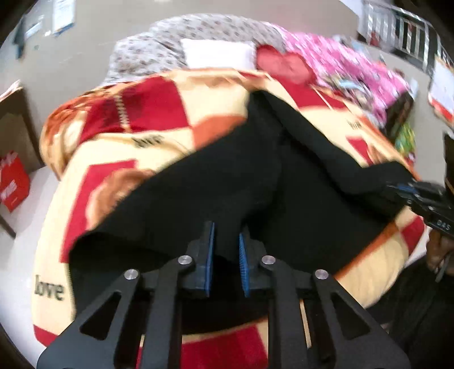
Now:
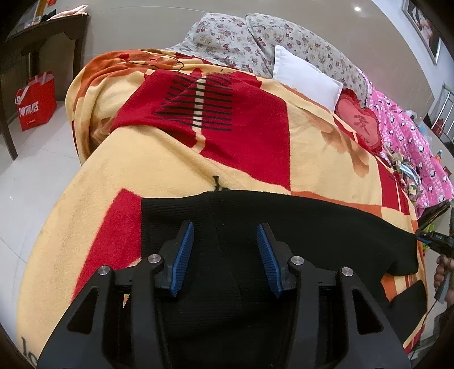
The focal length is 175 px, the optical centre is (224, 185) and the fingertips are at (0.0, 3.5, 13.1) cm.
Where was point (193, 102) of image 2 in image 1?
[117, 111]
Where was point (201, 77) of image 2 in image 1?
[116, 95]
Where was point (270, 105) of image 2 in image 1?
[163, 87]
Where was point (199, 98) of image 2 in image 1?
[120, 107]
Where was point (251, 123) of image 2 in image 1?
[154, 104]
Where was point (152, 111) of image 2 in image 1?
[97, 127]
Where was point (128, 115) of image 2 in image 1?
[84, 136]
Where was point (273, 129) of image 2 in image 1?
[169, 99]
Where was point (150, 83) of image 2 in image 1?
[90, 113]
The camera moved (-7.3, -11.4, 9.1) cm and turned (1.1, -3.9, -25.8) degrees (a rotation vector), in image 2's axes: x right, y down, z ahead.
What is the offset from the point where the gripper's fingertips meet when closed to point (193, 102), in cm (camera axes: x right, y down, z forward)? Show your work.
In image 1: (117, 111)
Lens distortion: too large to triangulate
Depth by eye: about 21.4 cm
Right of the camera: about -4.2 cm
Down from the camera: about -11.1 cm
Offset = (right, down, depth) - fingertips = (-4.2, -11.1, 21.4) - (0.0, 3.5, 13.1) = (-4.2, -14.6, 8.3) cm
Between the fingers? no
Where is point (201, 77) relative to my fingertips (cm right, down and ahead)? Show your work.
In image 1: (116, 95)
Lens distortion: too large to triangulate
Depth by eye: about 20.7 cm
Right of the camera: about -3.2 cm
Down from the camera: about -14.8 cm
Offset = (right, down, depth) - fingertips = (-3.2, -14.8, 20.7) - (0.0, 3.5, 13.1) = (-3.2, -18.3, 7.6) cm
Between the fingers? no
